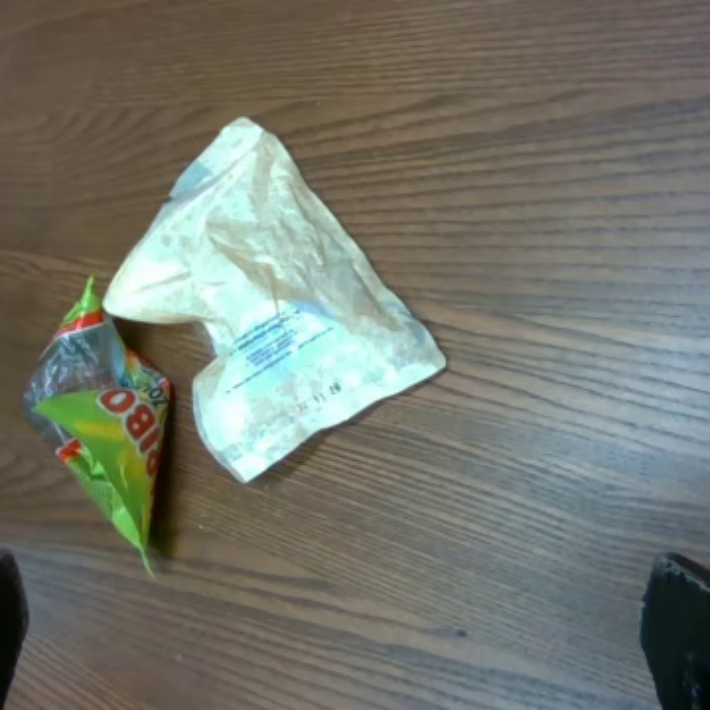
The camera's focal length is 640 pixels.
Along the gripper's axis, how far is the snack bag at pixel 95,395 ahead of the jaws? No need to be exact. about 269 mm
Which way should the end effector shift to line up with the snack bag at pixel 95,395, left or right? left
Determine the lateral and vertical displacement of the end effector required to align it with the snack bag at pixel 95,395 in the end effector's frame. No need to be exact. left 144 mm / down 114 mm
